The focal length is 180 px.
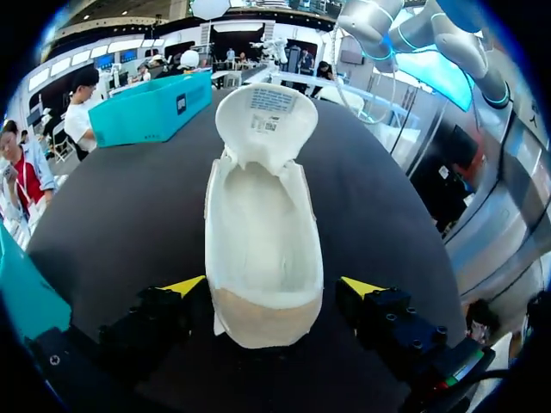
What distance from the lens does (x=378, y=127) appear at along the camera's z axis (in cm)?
171.6

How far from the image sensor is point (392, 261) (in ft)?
0.737

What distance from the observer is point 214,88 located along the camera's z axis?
67.76 inches

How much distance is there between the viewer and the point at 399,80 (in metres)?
2.331

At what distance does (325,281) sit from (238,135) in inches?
7.18

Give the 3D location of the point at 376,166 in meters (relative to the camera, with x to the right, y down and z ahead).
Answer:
(0.264, -0.114, 0.405)

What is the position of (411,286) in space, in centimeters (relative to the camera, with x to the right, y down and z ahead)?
(20.5, 11.2, 19.7)

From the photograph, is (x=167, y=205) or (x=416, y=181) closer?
(x=167, y=205)

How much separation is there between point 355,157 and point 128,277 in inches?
20.03

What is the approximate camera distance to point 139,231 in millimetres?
207

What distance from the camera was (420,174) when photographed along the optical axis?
1.390 m

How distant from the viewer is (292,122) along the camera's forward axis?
13.6cm

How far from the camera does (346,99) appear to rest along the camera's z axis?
52.26 inches

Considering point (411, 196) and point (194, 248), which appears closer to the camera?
point (194, 248)

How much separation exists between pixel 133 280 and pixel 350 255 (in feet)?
0.933

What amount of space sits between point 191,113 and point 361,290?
599 millimetres

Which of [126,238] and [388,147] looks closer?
[126,238]
